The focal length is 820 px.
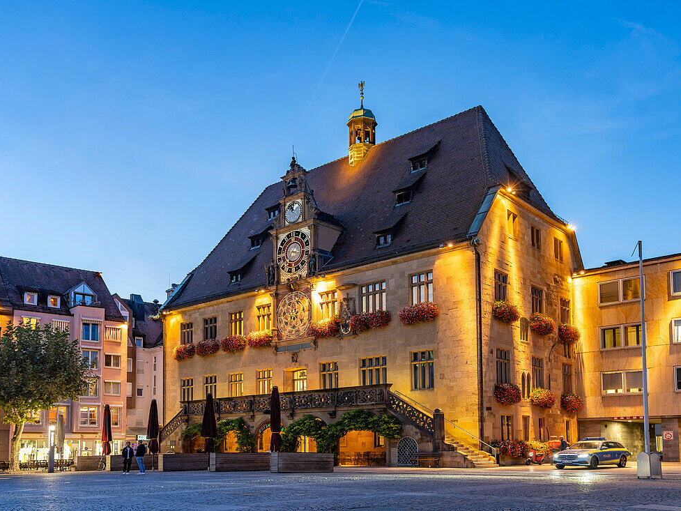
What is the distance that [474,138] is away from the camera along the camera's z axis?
4509 centimetres

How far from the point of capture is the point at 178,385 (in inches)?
2164

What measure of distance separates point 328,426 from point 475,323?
840cm

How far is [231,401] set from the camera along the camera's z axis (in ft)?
153

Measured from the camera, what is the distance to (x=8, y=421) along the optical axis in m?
44.6

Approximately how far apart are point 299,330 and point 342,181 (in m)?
11.4

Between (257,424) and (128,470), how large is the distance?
8.97 m

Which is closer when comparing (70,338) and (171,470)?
(171,470)

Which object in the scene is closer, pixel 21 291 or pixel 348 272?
pixel 348 272

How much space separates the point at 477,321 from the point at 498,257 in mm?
3949

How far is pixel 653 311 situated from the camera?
140 ft

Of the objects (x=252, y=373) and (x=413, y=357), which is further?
(x=252, y=373)

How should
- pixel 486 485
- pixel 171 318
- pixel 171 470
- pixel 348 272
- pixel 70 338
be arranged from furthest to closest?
pixel 70 338 > pixel 171 318 > pixel 348 272 > pixel 171 470 > pixel 486 485

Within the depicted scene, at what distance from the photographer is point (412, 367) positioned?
1591 inches

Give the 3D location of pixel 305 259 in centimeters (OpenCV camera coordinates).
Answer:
(-196, 24, 4646)

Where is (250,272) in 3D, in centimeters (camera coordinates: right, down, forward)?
(-562, 105, 5158)

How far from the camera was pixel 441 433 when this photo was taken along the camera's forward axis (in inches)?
1365

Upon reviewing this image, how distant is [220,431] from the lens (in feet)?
152

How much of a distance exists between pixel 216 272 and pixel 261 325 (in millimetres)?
7899

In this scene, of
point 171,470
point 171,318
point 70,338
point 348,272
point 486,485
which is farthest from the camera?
point 70,338

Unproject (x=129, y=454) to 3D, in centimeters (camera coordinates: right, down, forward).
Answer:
(-955, 905, 3752)

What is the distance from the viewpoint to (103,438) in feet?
146

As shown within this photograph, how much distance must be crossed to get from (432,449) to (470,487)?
47.1 feet
